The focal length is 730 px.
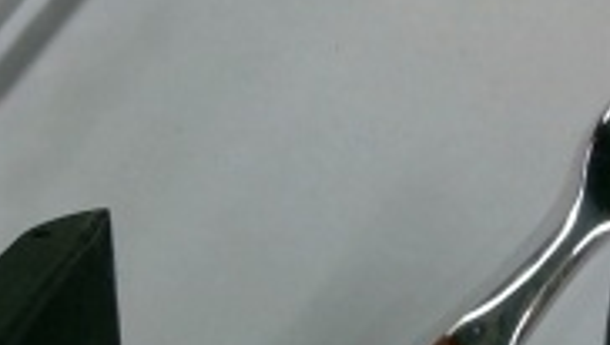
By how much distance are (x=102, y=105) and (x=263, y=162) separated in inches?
1.64

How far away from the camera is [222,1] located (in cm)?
17.6

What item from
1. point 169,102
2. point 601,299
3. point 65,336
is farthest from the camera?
point 169,102

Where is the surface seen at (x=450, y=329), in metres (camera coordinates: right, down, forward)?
(0.031, 0.033, 0.151)

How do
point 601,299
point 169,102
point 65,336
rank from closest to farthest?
point 65,336 → point 601,299 → point 169,102

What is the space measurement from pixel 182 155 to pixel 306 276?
4.0 cm

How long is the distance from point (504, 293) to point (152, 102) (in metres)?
0.091

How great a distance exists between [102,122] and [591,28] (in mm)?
114

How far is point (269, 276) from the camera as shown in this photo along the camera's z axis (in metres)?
0.159

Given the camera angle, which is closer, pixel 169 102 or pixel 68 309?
pixel 68 309

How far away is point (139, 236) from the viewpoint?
165 mm

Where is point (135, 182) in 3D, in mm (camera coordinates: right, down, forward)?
(-39, 2, 168)

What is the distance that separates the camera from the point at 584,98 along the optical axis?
160mm

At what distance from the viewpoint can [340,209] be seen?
16.1 centimetres

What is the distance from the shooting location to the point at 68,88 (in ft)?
0.577

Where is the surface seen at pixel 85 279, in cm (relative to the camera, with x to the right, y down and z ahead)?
(-2.5, 1.3, 8.4)

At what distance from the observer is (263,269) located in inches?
6.28

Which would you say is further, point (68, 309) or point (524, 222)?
point (524, 222)

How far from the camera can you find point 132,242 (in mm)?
165

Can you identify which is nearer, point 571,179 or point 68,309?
point 68,309

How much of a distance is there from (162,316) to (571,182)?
9.4 centimetres

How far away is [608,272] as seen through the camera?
151mm

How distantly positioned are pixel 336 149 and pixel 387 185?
1.4cm
